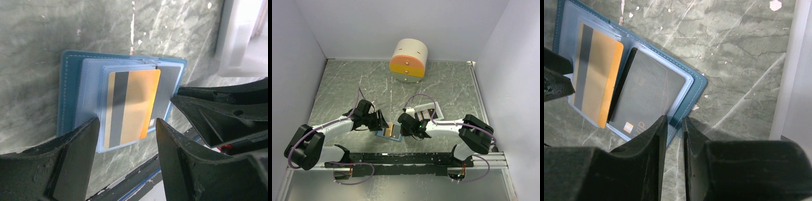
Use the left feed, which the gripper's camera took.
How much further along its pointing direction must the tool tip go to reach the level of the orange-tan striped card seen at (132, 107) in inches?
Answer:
0.9in.
